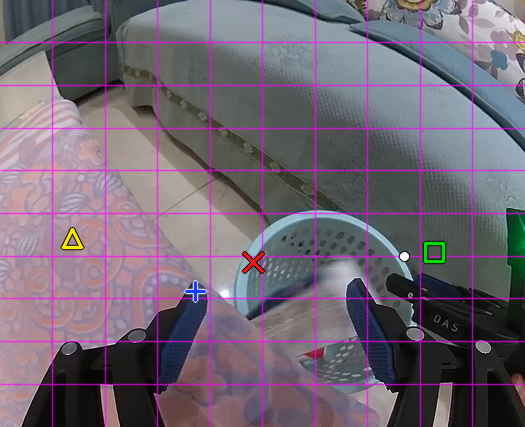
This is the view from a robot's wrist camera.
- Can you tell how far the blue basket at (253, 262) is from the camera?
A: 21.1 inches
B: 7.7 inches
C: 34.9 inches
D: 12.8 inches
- D
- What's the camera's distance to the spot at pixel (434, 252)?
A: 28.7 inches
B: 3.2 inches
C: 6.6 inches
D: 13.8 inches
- D
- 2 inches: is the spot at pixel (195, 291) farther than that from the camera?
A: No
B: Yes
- B
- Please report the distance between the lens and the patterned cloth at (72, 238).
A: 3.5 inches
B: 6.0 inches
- B
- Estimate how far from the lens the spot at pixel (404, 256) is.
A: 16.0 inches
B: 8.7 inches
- A
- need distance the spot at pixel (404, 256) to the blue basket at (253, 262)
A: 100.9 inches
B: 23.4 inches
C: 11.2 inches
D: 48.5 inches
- C
